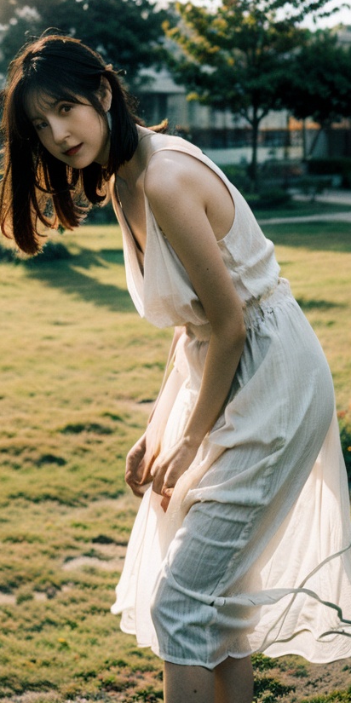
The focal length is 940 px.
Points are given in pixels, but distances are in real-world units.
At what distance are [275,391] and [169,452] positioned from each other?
1.10 ft

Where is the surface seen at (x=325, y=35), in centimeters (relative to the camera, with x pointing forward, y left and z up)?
(3124, -501, 1054)

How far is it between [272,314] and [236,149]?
4666 cm

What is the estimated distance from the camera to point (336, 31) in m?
32.6

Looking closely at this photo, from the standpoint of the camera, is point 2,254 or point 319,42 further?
point 319,42

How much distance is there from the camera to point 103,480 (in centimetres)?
573

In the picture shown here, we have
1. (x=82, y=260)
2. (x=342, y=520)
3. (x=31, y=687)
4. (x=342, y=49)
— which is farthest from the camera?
(x=342, y=49)

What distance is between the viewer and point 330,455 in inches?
97.4

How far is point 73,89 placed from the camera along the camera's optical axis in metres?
2.17

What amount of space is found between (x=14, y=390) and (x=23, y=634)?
13.8 feet

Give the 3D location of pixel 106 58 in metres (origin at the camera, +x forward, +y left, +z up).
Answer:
(32.12, 2.36, 10.08)

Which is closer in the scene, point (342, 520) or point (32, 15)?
point (342, 520)

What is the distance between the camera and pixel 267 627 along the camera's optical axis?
2463 millimetres

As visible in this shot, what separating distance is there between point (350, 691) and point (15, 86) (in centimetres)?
227

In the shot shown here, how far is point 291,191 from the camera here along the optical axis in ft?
108

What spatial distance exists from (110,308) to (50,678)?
852 cm

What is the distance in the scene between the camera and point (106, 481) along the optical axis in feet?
18.8

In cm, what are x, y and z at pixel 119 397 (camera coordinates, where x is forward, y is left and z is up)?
(750, 45, -37)

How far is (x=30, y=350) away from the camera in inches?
366

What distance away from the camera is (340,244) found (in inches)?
649

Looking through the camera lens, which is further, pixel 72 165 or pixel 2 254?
pixel 2 254

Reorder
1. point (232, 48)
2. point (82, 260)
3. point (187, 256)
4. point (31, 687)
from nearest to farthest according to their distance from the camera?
point (187, 256)
point (31, 687)
point (82, 260)
point (232, 48)

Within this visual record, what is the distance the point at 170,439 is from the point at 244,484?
0.42 meters
